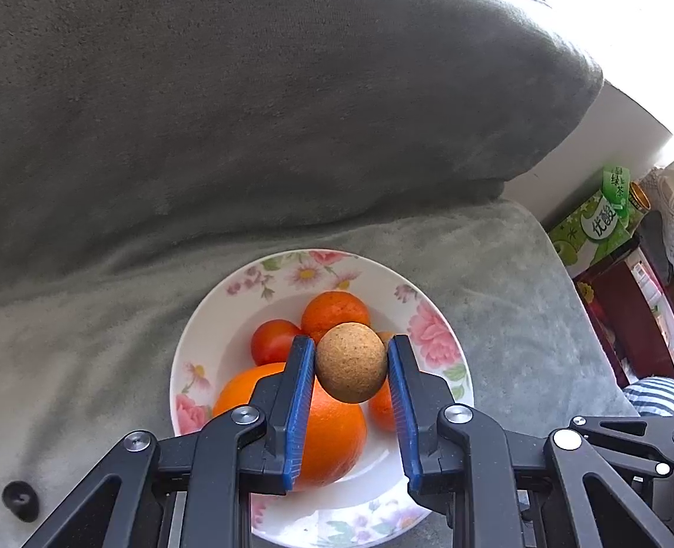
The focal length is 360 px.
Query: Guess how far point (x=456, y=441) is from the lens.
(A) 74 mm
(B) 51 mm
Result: A
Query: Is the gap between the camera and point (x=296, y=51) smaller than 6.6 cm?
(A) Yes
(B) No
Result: B
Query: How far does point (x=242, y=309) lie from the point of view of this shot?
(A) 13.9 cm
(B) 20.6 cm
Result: B
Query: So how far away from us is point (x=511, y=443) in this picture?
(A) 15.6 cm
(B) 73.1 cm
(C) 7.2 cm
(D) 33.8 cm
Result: C
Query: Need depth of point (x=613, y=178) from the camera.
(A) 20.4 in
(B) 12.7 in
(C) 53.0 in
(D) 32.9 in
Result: A
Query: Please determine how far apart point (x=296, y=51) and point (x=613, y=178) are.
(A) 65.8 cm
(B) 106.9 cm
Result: A
